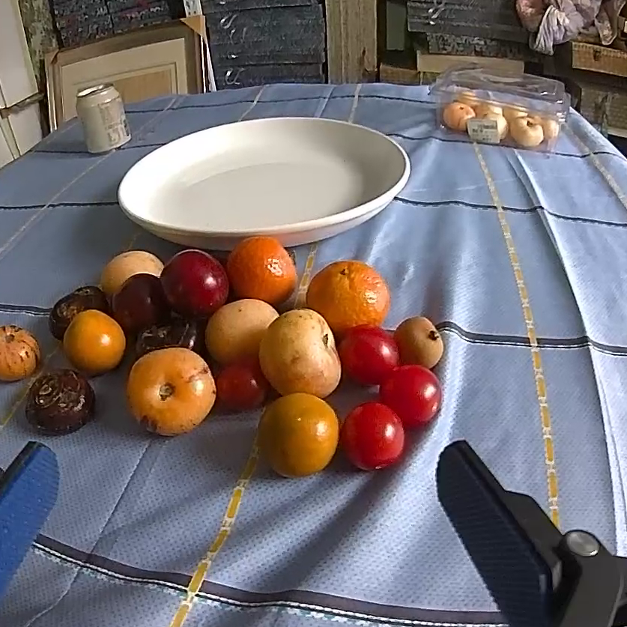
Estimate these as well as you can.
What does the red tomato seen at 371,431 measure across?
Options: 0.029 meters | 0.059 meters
0.029 meters
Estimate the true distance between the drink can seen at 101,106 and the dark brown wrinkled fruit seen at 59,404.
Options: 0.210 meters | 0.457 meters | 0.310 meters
0.457 meters
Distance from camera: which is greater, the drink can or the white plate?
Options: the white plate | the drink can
the drink can
